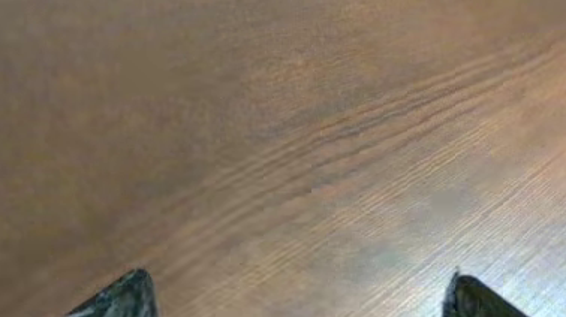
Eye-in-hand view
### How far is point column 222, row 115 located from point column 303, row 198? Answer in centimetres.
approximately 6.6 centimeters

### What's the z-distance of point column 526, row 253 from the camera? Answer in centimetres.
approximately 33.1 centimeters

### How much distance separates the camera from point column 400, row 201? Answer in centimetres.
approximately 30.6 centimeters

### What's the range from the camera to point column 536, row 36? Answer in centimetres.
approximately 44.9 centimeters

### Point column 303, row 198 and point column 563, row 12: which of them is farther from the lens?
point column 563, row 12

